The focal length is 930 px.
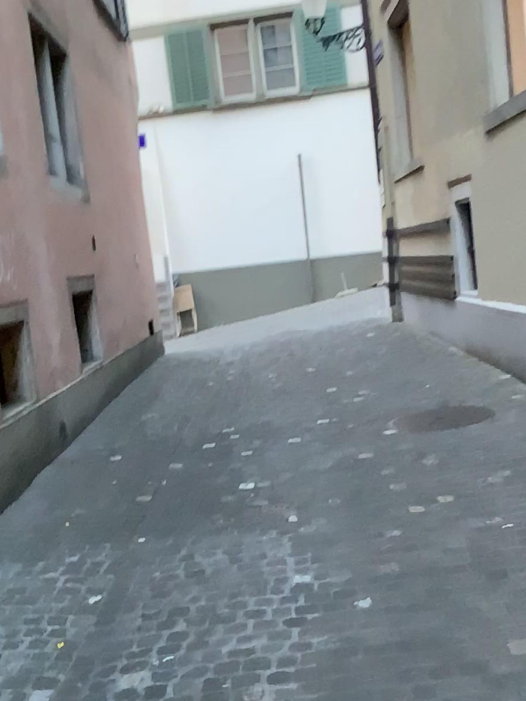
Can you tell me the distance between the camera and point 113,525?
4.77 m

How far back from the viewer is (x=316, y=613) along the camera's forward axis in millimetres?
3386

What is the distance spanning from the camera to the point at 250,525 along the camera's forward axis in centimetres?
452

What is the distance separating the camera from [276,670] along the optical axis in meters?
2.98

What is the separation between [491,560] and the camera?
11.9 ft

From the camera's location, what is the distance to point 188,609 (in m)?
3.58

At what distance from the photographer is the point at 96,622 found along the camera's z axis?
11.6 ft

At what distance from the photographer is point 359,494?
15.6 ft

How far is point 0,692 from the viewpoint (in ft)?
9.91
